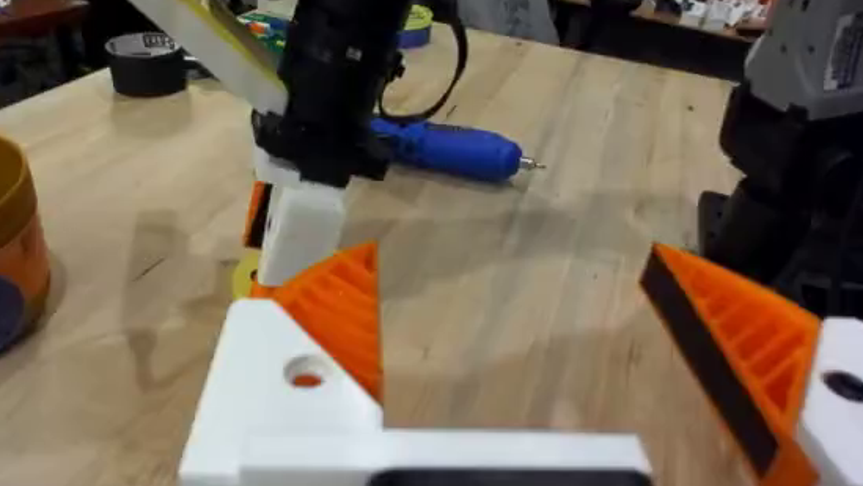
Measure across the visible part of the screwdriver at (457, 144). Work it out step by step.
True size ≈ 4.5 cm
Edges: (452, 174), (461, 127)
Size in pixels = √((461 − 452)² + (174 − 127)²) = 48 px
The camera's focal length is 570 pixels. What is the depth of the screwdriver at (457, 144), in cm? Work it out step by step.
Distance from the camera = focal length × true size ÷ size in pixels = 570 × 4.5 ÷ 48 = 53.4 cm
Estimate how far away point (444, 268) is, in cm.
45.1
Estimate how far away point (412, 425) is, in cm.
33.2
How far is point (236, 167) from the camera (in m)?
0.553
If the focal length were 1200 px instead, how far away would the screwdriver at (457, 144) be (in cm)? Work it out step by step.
Distance from the camera = focal length × true size ÷ size in pixels = 1200 × 4.5 ÷ 48 = 112.5 cm
